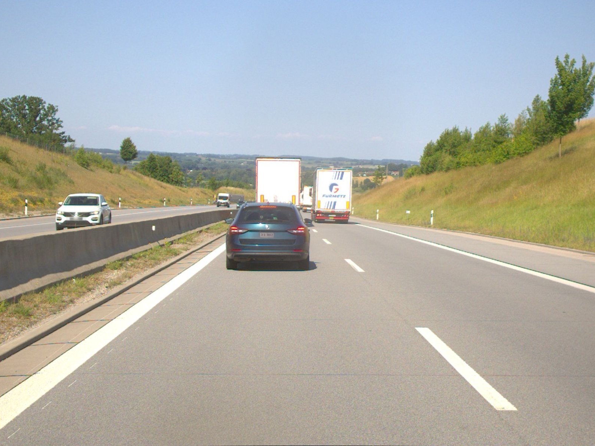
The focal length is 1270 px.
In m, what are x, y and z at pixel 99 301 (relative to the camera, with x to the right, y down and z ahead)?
(-2.89, 1.14, 18.62)

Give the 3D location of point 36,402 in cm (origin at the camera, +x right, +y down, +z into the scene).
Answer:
(-195, 133, 954)

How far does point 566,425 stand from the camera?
873 cm

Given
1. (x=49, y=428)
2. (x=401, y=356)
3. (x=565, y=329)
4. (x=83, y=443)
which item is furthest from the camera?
(x=565, y=329)

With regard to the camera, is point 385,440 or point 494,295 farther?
point 494,295

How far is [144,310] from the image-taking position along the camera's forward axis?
1712 cm

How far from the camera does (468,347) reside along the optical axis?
13211 mm

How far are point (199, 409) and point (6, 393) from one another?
1.76 m

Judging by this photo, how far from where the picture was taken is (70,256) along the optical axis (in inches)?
837

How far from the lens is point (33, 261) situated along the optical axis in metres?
18.3

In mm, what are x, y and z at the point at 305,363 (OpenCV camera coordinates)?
(70, 1296, 11834)

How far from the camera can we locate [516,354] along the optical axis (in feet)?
41.8

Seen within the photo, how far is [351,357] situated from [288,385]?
193 cm

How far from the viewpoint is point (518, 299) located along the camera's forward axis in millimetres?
19448

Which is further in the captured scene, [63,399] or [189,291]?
[189,291]

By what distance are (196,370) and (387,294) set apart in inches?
373

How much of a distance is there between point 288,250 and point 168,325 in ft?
32.7

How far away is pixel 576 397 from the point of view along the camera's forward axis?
393 inches

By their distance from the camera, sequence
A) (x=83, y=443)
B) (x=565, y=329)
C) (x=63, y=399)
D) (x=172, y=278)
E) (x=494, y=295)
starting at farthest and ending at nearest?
(x=172, y=278)
(x=494, y=295)
(x=565, y=329)
(x=63, y=399)
(x=83, y=443)

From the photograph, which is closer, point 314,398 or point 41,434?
point 41,434

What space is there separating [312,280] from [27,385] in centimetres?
1373

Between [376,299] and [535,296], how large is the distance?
2804 mm

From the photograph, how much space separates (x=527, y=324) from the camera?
1583cm
